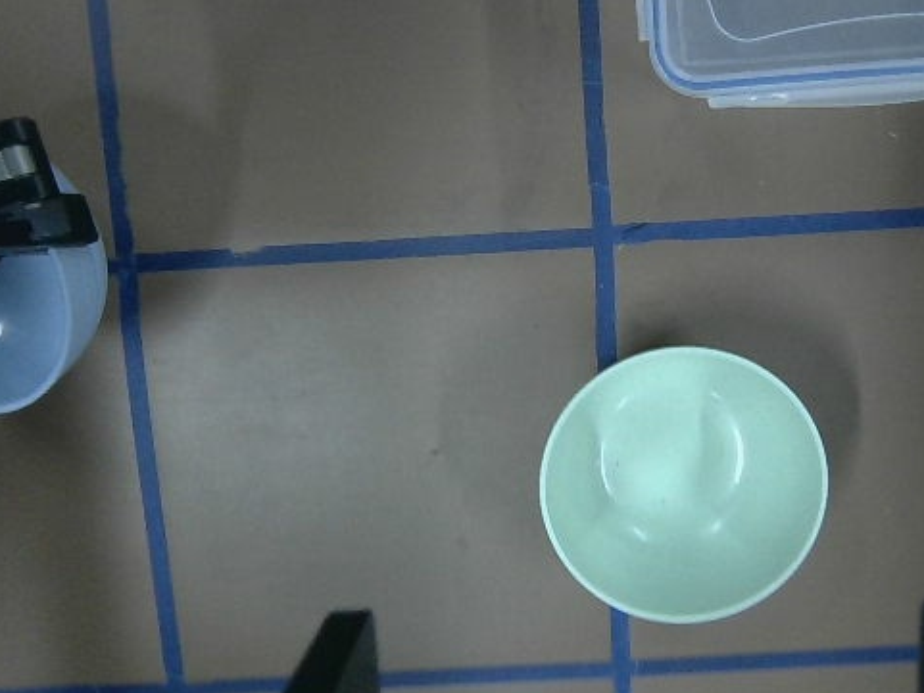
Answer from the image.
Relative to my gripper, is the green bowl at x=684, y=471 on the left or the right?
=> right
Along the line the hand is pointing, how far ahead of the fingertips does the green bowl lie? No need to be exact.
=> 303 mm
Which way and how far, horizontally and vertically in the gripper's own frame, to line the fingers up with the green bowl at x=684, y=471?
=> right by 44 mm and down by 59 mm
